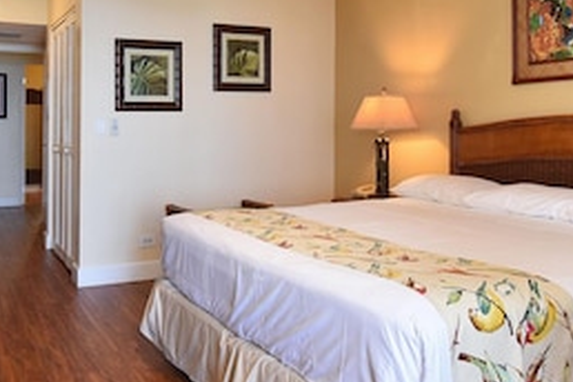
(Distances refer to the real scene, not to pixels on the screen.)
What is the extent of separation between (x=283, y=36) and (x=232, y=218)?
2.65 m

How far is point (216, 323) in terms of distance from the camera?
9.01 feet

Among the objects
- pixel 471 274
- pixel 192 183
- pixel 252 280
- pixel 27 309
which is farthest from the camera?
pixel 192 183

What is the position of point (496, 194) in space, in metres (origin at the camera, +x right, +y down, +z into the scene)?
(1.14, 0.00, 3.52)

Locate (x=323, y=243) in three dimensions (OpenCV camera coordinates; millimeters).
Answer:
(142, 198, 2584)

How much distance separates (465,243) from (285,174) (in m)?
3.01

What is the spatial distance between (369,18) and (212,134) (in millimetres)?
1608

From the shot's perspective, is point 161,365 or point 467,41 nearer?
point 161,365

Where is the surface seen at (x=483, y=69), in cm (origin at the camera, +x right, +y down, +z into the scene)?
(127, -80, 412)

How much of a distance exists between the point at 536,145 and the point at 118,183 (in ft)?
9.56

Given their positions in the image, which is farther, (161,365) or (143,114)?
(143,114)

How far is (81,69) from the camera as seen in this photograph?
15.0 ft

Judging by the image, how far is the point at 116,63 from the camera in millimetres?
4629

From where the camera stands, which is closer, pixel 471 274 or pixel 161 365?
pixel 471 274

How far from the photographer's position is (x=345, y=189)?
221 inches

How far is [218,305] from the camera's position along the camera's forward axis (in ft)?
8.82

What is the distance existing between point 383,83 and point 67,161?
2.70 metres

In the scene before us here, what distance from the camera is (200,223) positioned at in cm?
309

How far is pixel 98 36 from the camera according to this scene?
14.9 feet

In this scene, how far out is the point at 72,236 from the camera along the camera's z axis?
5.10 meters

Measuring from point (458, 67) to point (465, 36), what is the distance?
213 millimetres

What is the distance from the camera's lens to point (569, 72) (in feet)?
11.7

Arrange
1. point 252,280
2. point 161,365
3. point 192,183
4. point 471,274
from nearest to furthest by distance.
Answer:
point 471,274, point 252,280, point 161,365, point 192,183
